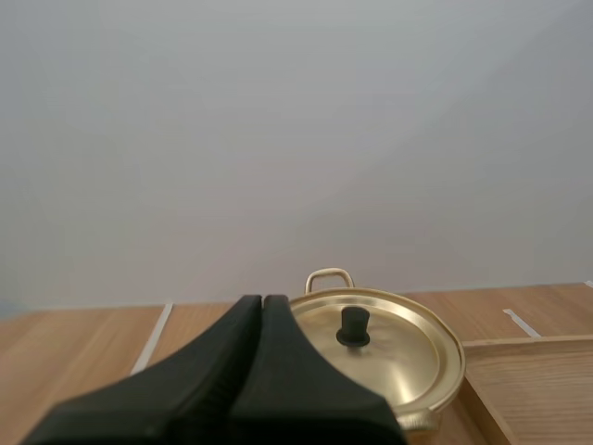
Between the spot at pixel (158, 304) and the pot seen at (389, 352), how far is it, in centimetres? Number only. 34.4
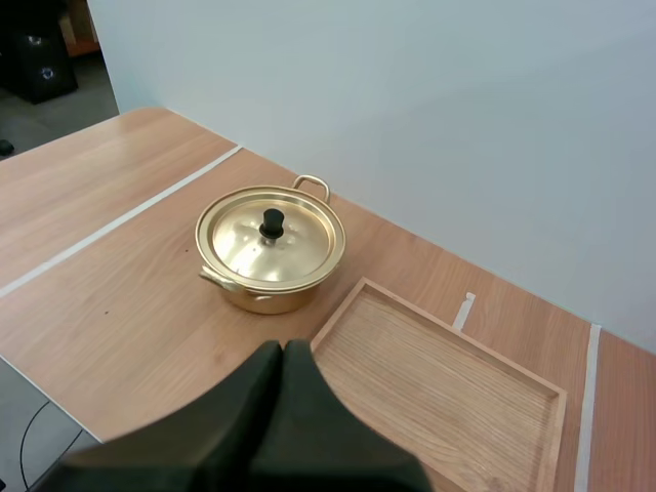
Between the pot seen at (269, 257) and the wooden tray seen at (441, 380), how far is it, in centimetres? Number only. 22.9
